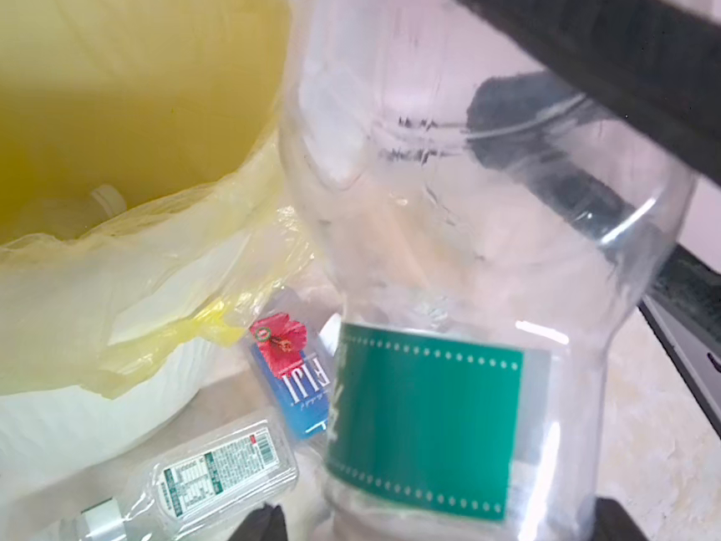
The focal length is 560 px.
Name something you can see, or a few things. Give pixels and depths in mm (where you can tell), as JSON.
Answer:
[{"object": "bin", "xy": [9, 260], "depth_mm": 187}, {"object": "clear bottle", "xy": [427, 419]}]

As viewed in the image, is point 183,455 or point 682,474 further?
point 682,474

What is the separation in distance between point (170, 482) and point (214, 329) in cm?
14.6

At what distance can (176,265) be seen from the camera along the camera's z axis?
222 mm

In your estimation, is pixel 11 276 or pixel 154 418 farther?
pixel 154 418

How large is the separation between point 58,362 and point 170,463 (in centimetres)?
22.9

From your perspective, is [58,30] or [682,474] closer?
[58,30]

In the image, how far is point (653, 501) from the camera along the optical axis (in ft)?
1.773

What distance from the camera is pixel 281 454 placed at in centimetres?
42.5

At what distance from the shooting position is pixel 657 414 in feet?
1.934

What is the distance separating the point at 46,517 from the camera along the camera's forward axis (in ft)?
1.415

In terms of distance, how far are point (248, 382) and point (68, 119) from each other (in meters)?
0.240

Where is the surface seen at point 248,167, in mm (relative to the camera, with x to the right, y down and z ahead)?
(-44, -41, 236)

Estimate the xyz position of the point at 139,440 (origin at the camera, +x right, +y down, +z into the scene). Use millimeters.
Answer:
(-158, 114, 451)

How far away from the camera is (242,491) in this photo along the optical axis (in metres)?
0.408

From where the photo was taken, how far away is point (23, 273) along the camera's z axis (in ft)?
0.612

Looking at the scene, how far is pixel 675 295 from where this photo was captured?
0.343ft

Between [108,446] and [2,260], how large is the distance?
269 mm
